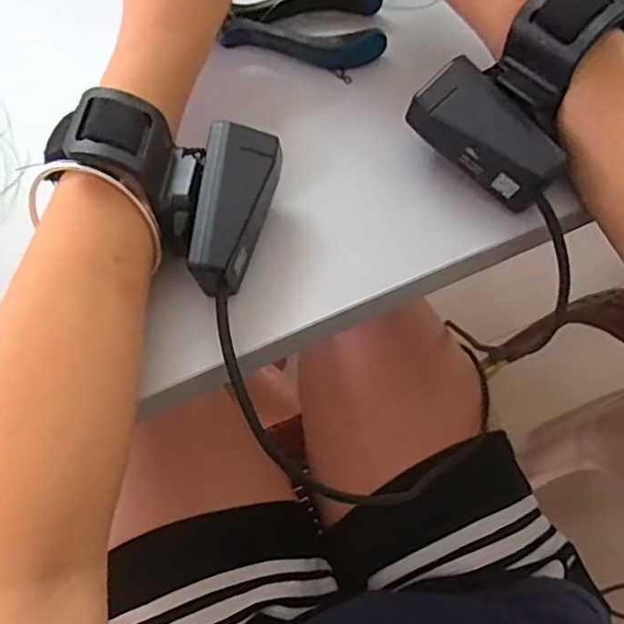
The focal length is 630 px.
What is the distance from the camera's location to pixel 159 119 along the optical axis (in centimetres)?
26.3

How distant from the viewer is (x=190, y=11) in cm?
28.0

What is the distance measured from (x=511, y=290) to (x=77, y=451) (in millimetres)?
595

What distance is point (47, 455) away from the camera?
20.3 centimetres

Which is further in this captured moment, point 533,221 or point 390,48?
point 390,48

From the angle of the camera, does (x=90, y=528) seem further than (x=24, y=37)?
No

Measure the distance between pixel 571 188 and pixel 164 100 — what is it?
0.621ft

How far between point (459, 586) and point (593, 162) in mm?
298

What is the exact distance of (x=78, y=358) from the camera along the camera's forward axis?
22.1cm

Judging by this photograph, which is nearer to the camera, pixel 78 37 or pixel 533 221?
pixel 533 221

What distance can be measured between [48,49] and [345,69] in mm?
159

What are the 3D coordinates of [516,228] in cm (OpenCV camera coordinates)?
(9.5, -3.7, 30.4)

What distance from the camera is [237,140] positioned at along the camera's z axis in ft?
0.903

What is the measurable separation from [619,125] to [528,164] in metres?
0.038

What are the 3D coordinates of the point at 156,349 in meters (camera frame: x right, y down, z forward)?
(-0.069, 0.017, 0.273)

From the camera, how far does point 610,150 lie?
0.280 m

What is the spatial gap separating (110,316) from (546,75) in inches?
8.32

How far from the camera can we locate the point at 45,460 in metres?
0.202

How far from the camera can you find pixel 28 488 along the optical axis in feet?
0.643

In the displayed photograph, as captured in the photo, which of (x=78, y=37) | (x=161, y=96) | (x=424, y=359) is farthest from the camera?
(x=424, y=359)

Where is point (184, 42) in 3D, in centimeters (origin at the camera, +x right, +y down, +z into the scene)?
(-5.6, -11.5, 28.2)

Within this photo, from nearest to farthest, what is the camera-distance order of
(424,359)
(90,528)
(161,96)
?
1. (90,528)
2. (161,96)
3. (424,359)

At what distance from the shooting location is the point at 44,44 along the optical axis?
0.344 m
